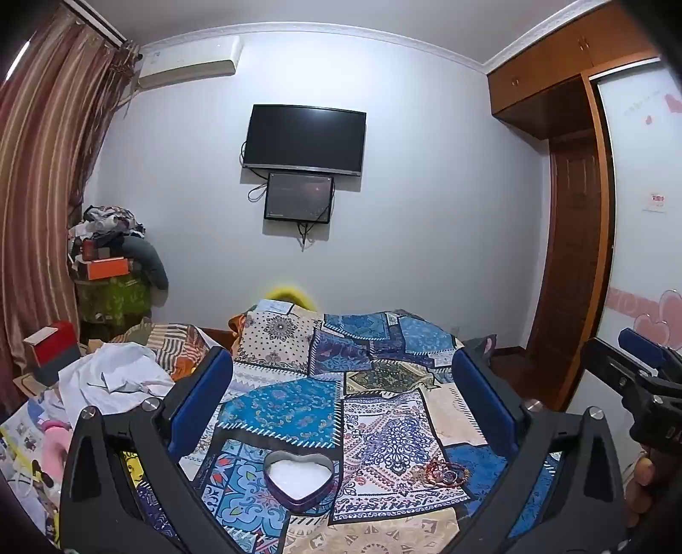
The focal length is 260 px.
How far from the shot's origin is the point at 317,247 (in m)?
1.63

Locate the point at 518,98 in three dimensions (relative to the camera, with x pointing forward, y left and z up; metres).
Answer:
(1.242, -1.273, 1.272)

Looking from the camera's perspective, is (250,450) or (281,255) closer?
(250,450)

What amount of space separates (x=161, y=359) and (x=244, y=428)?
0.72m

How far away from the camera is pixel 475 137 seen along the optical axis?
5.331 feet

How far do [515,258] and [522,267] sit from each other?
0.409 ft

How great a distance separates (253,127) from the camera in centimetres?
137.9

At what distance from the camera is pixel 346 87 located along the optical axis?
57.49 inches

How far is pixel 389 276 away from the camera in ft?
5.65

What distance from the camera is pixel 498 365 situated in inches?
71.51

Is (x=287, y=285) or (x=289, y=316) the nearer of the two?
(x=289, y=316)

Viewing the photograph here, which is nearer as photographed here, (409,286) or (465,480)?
(465,480)

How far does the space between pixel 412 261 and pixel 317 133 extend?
3.392ft

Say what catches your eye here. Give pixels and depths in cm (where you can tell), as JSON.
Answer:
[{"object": "TV", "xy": [304, 140], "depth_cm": 143.7}, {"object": "purple heart-shaped box", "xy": [298, 479], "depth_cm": 27.5}, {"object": "patchwork bedspread", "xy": [298, 405], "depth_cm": 47.4}, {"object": "red box", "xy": [51, 350]}]

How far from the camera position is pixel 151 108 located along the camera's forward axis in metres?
1.29

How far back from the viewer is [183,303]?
1.57 m

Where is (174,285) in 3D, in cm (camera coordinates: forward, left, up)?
(154.3, 115.4, -7.2)

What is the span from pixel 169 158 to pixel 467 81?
2368mm
